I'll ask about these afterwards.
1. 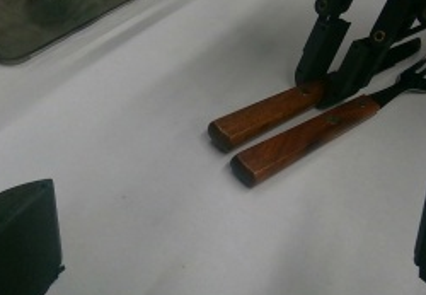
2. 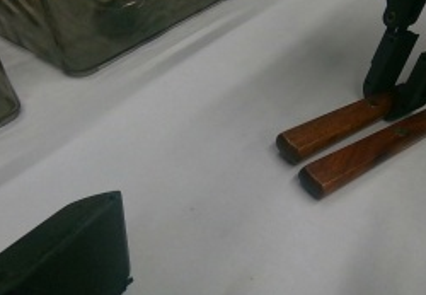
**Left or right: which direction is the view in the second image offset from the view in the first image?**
left

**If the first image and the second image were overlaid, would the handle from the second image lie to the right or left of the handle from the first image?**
right

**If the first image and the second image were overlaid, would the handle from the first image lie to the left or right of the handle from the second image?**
left

